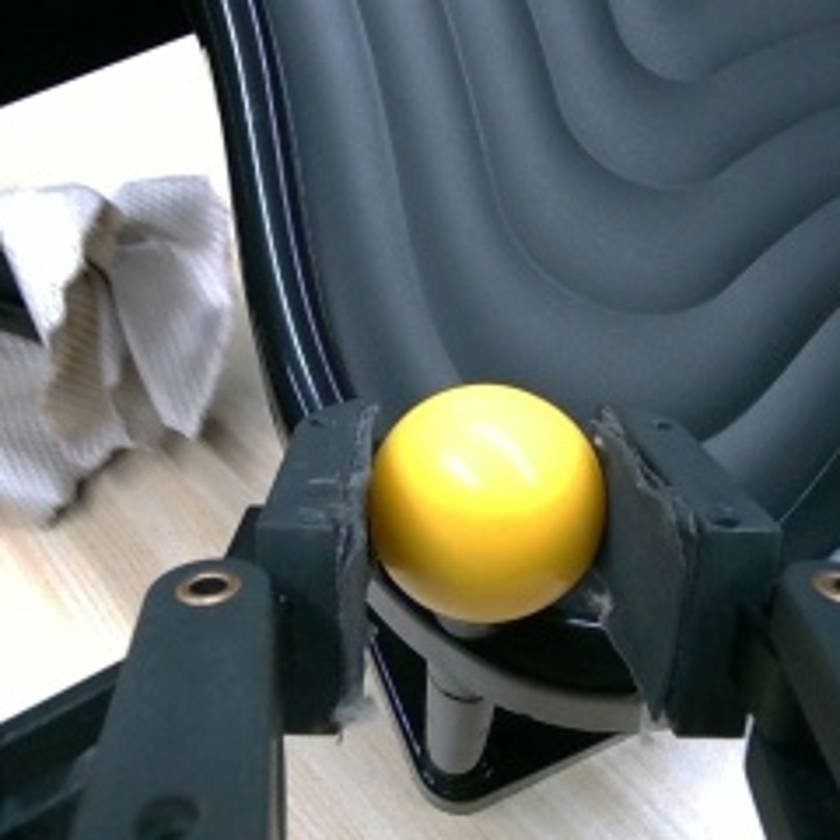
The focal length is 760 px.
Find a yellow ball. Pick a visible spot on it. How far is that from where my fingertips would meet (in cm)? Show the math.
Where the fingertips would meet: at (479, 463), depth ≈ 11.2 cm
Yellow ball: at (488, 481), depth ≈ 9.1 cm
Ahead = object depth - fingertip depth = 9.1 - 11.2 = -2.1 cm
Right of the fingertips ≈ -0.1 cm
Down from the fingertips ≈ 0.1 cm
Straight-line distance = √(ahead² + right² + down²) = √((-2.1)² + (-0.1)² + 0.1²) = 2.1 cm
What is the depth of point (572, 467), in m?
0.094
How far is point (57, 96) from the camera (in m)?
0.427
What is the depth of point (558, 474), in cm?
9.3
